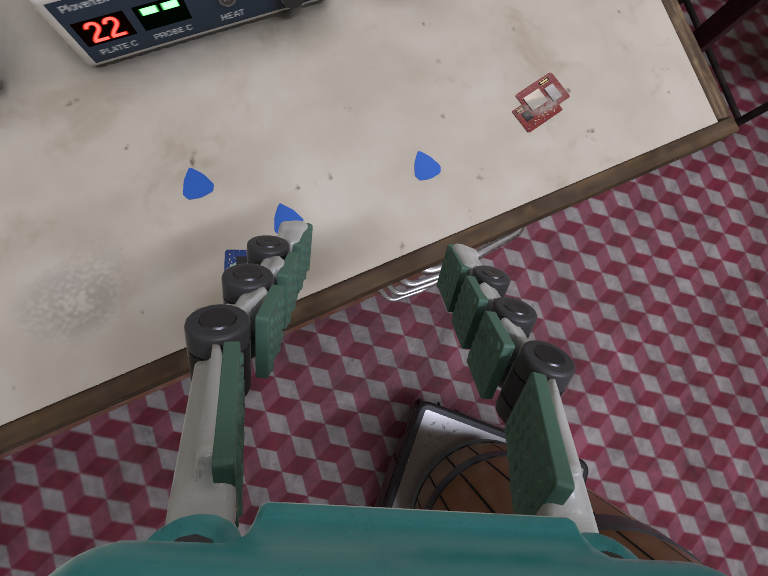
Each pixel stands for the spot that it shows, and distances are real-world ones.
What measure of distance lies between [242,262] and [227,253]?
1.5 cm

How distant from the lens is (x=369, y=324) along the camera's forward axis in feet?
3.530

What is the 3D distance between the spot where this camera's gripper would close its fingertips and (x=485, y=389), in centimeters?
6.3

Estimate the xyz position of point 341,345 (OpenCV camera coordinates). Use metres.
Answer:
(-0.125, 0.169, 1.059)

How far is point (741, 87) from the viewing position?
52.70 inches

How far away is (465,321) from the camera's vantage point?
0.130 meters

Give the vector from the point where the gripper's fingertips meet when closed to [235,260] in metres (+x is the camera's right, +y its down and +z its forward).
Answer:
(-0.127, -0.018, 0.163)

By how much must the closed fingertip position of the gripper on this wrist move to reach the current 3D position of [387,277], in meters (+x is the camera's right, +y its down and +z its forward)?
(0.005, -0.004, 0.176)

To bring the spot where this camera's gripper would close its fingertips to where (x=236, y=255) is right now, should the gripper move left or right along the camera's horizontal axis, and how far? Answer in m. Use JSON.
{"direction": "left", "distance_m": 0.126}

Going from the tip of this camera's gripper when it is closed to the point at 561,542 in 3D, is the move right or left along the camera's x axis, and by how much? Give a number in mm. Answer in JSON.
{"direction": "right", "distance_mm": 25}

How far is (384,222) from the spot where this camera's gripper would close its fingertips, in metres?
0.191

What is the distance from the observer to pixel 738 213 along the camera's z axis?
1263 mm

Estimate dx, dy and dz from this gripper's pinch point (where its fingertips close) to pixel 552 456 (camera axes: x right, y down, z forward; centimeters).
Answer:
(3.6, 3.9, -7.8)

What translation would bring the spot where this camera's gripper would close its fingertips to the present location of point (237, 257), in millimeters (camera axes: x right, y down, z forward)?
(-125, -21, 163)

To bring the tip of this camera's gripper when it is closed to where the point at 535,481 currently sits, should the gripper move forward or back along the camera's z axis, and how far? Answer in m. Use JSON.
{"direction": "back", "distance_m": 0.074}

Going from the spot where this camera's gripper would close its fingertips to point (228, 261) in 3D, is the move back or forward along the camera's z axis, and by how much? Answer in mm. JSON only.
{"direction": "forward", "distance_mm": 163}

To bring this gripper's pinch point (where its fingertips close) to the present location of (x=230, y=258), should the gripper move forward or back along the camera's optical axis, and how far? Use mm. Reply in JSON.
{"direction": "forward", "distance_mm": 163}

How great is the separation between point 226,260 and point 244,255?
0.051 feet

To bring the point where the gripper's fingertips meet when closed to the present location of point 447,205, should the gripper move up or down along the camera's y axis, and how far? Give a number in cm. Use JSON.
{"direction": "up", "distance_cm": 7.2}
